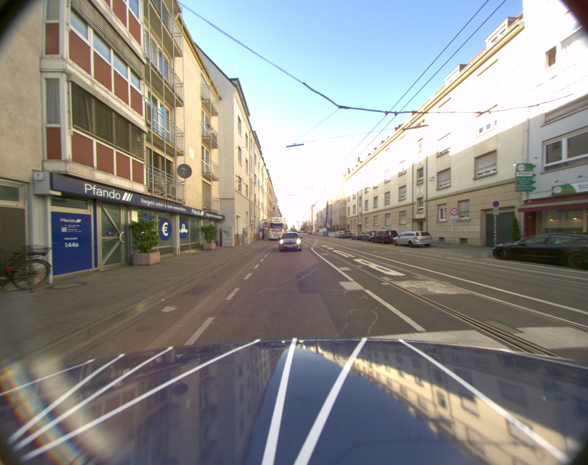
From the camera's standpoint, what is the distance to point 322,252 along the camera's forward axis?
1536 cm

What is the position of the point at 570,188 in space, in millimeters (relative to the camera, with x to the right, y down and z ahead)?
(14569, -2462, 10931)

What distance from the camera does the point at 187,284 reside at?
20.7 feet

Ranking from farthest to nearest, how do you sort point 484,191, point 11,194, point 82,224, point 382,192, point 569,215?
point 382,192 > point 484,191 > point 569,215 > point 82,224 > point 11,194

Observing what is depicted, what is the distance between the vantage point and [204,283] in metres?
6.86

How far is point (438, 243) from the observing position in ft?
68.1

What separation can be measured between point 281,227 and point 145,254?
25.6 metres

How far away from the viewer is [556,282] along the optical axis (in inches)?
242

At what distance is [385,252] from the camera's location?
49.2 ft

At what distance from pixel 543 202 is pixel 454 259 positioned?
6.54 m

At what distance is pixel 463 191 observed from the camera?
17.5 m

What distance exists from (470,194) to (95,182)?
23088mm

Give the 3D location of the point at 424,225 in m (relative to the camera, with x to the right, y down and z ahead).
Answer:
(14.22, -1.05, 22.69)

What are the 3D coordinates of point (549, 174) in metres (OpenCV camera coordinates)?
(14.54, -3.46, 11.81)

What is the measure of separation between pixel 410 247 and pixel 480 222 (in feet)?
17.0

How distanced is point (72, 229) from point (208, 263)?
16.0 feet

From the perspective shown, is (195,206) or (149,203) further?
(195,206)

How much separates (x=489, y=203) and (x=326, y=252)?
41.4 ft

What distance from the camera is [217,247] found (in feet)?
60.9

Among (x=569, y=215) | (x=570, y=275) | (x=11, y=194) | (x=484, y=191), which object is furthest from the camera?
(x=484, y=191)

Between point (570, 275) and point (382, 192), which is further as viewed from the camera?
point (382, 192)

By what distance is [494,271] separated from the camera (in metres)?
7.84

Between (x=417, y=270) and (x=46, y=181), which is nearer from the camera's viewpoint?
(x=46, y=181)
